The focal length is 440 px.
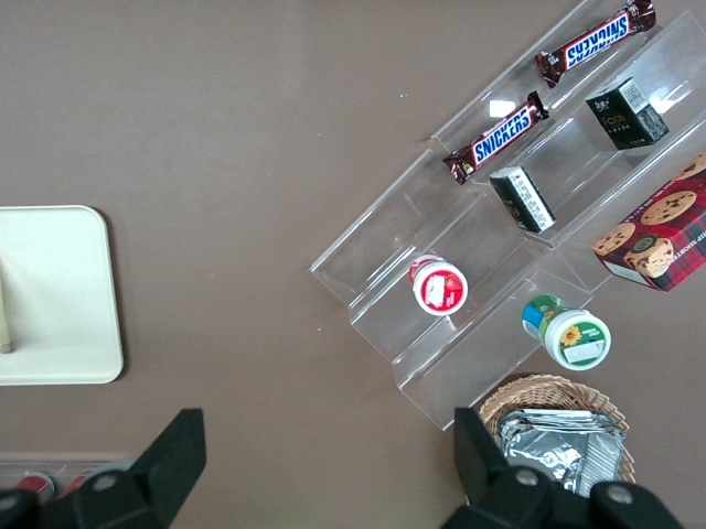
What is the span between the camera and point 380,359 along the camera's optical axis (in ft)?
2.09

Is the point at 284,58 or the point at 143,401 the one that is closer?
the point at 284,58

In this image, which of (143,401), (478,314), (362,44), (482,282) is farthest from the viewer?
(143,401)

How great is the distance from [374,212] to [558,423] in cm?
37.3

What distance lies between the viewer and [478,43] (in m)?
0.56

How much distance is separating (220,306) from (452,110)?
16.49 inches

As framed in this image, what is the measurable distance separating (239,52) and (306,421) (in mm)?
522

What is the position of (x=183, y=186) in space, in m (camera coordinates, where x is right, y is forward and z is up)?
(-0.240, 0.598, 0.102)

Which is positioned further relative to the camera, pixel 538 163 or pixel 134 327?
pixel 134 327

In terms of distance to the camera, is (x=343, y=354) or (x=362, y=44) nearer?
(x=362, y=44)

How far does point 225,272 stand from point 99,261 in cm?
17.4

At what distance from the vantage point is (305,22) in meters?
0.56

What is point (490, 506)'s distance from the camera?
90 millimetres

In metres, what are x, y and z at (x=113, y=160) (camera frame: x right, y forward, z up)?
(-0.332, 0.593, 0.136)

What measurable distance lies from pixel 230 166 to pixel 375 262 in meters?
0.24

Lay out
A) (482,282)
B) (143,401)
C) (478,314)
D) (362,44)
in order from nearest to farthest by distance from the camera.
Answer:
(478,314)
(362,44)
(482,282)
(143,401)

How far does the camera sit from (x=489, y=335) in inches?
20.65

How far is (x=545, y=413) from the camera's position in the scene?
0.59m

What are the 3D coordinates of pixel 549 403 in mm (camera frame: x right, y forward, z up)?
(267, 617, -201)

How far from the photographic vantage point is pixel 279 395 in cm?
64.6

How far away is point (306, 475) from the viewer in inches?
26.28

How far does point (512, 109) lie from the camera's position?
1.845ft

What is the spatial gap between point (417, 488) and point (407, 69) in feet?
1.99
